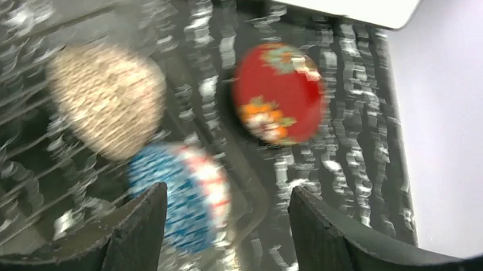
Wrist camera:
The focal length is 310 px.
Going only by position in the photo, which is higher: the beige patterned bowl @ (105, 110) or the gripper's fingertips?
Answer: The beige patterned bowl @ (105, 110) is higher in the photo.
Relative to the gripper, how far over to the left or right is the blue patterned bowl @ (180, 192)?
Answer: About 1.8 in left.
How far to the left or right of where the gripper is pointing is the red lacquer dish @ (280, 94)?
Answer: Probably 3.1 in right.
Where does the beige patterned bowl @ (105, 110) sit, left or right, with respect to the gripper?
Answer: Pretty sure it's left.
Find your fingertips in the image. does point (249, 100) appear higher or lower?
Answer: Point (249, 100) is higher in the image.
